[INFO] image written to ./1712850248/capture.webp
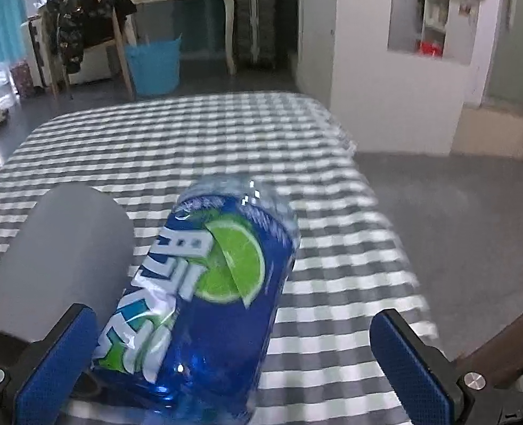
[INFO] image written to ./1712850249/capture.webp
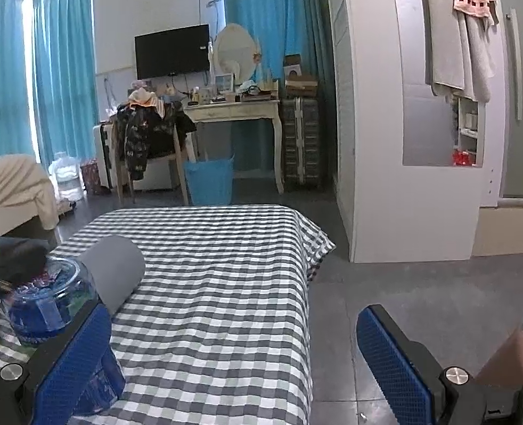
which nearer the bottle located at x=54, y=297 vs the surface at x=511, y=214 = The bottle located at x=54, y=297
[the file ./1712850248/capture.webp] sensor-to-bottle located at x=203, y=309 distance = 11.3 centimeters
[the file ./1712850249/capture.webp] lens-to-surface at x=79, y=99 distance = 299.7 centimeters
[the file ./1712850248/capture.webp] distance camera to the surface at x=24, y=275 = 11.1 centimeters
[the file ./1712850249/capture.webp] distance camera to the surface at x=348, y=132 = 150.3 centimeters
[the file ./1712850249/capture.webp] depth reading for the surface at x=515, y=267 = 119.9 centimeters
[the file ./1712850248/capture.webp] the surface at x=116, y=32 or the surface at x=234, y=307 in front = The surface at x=234, y=307
